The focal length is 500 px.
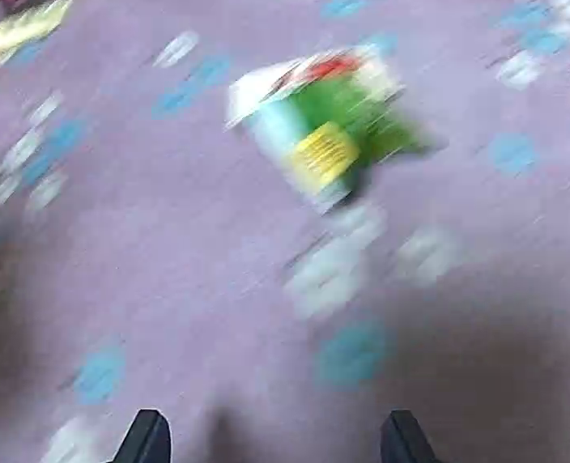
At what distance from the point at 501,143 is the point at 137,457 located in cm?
17.1

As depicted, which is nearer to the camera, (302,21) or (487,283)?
(487,283)

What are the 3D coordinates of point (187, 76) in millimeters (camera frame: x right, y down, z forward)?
(-52, -84, 256)

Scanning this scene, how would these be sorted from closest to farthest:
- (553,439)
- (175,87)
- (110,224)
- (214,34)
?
1. (553,439)
2. (110,224)
3. (175,87)
4. (214,34)

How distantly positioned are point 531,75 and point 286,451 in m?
0.19

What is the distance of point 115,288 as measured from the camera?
183 millimetres

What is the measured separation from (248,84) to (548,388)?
0.598 ft

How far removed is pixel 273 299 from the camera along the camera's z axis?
0.544 feet

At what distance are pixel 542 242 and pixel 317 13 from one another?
0.18 m

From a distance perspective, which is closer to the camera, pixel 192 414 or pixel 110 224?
pixel 192 414

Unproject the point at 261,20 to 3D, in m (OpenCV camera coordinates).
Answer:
(-0.013, -0.124, 0.274)

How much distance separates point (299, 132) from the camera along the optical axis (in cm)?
17.4

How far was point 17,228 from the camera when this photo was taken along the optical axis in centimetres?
21.7

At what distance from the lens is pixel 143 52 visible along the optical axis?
0.927 feet

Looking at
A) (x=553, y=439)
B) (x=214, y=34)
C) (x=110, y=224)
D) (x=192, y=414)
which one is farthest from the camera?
(x=214, y=34)

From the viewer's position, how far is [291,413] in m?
0.14

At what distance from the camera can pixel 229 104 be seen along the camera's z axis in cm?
23.3

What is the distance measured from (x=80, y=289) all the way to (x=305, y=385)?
0.329 feet

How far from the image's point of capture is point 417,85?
0.704ft

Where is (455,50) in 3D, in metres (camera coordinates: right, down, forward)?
(0.083, -0.091, 0.225)

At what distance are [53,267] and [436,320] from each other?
155 millimetres

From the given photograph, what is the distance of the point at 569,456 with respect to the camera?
0.374 ft

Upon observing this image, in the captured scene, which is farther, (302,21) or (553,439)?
(302,21)
